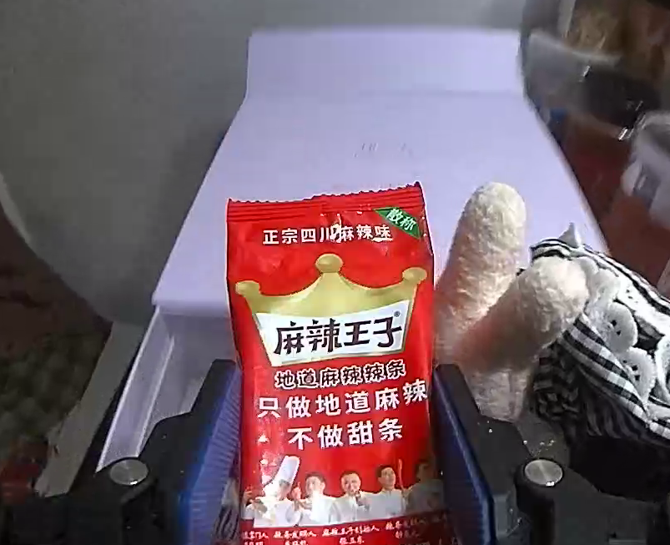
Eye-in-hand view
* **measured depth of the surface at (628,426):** 9.9cm
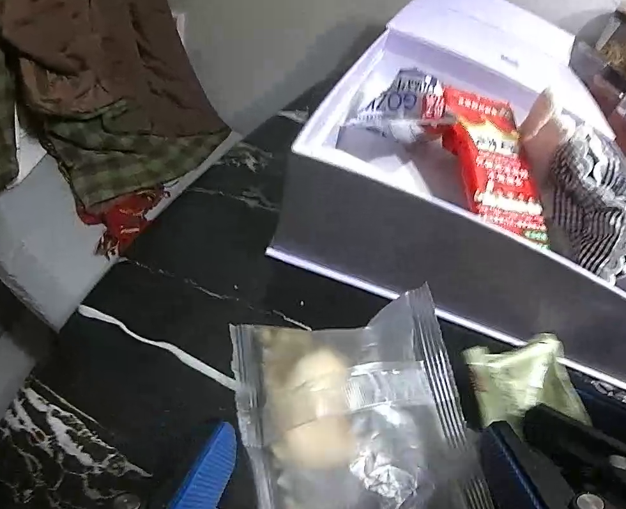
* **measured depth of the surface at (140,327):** 14.8cm
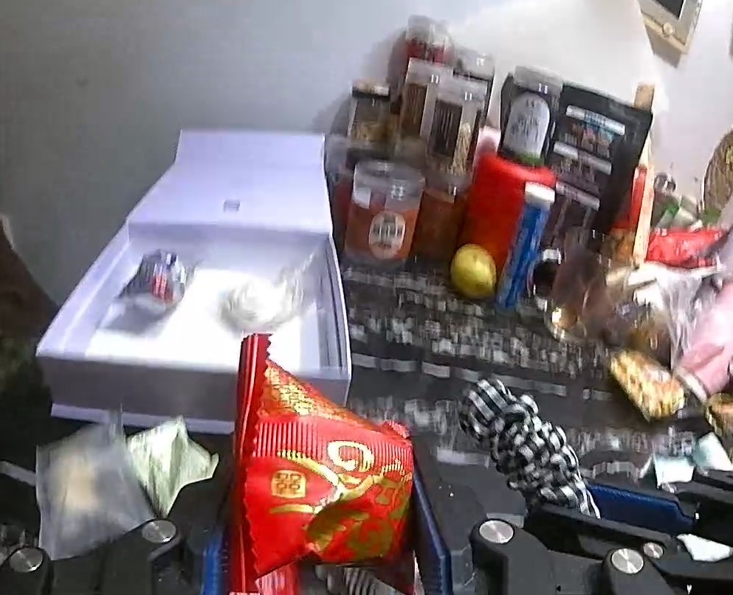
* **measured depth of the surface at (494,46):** 59.8cm
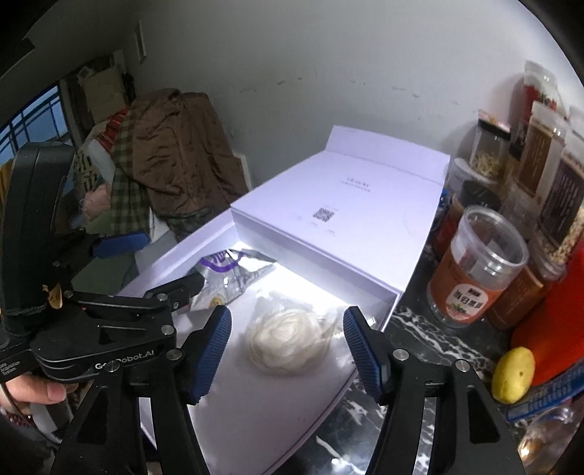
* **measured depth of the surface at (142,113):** 49.2cm
